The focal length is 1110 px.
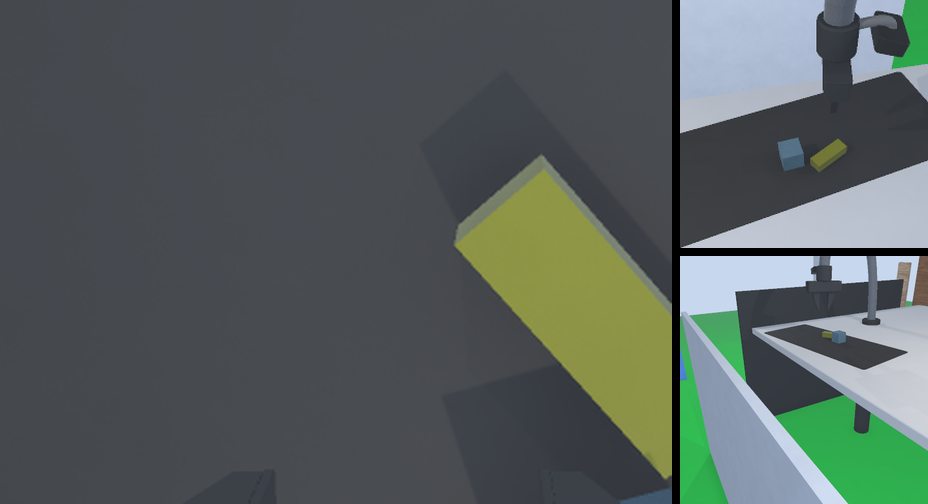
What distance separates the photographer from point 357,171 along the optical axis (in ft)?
0.82

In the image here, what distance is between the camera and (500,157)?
0.803ft

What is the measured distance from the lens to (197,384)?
0.883 feet

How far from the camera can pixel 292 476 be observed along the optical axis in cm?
27.1

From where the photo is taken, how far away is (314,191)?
25.3 centimetres

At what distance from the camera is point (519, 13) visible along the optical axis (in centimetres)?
23.7
